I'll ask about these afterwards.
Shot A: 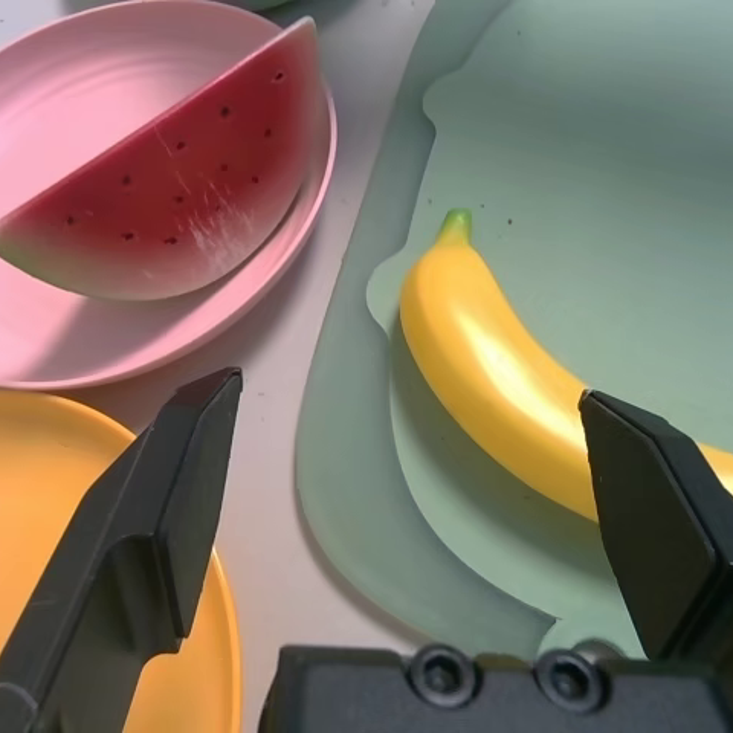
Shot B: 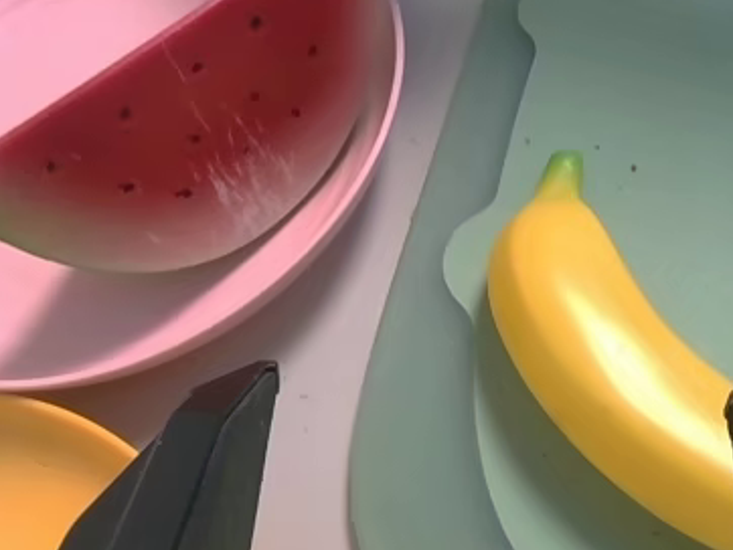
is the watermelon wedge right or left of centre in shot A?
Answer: Left
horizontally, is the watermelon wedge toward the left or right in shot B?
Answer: Left
